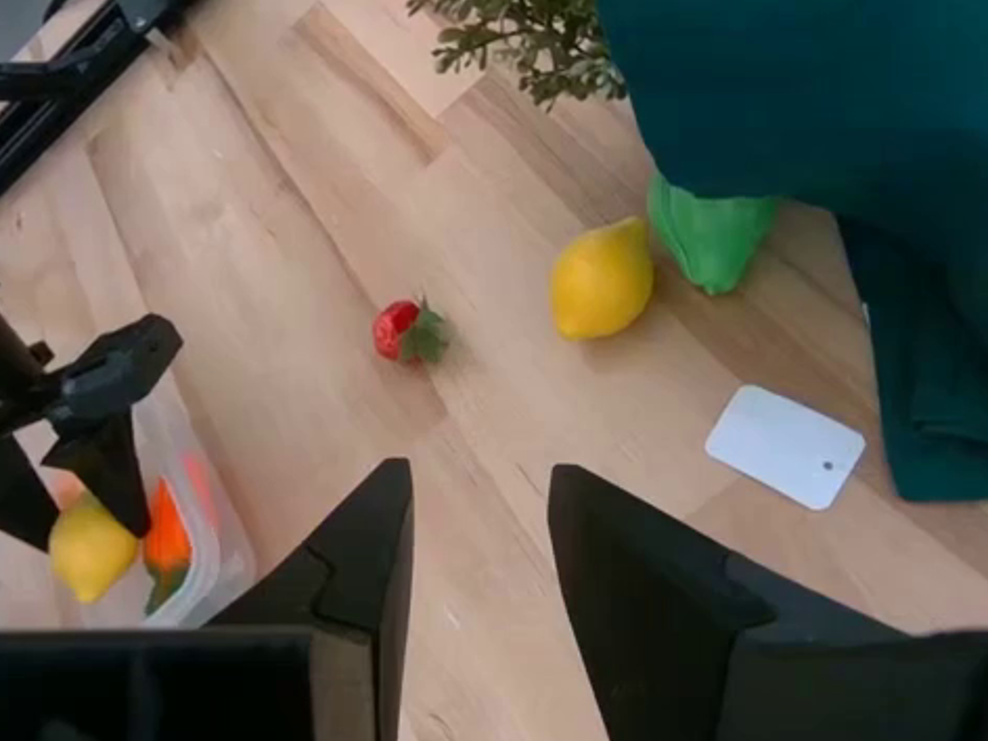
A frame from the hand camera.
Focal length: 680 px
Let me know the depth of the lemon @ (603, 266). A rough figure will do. 11 inches
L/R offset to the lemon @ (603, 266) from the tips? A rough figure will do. right: 3 inches
